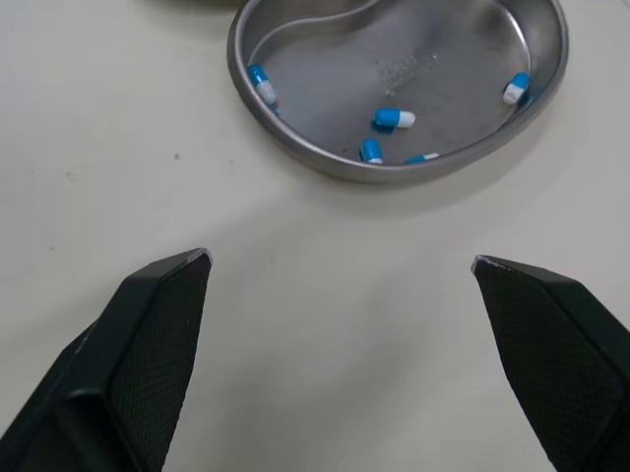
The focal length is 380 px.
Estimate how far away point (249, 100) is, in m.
0.15
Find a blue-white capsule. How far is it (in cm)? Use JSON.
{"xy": [259, 78], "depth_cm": 16.6}
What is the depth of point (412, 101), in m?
0.19
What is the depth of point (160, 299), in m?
0.07
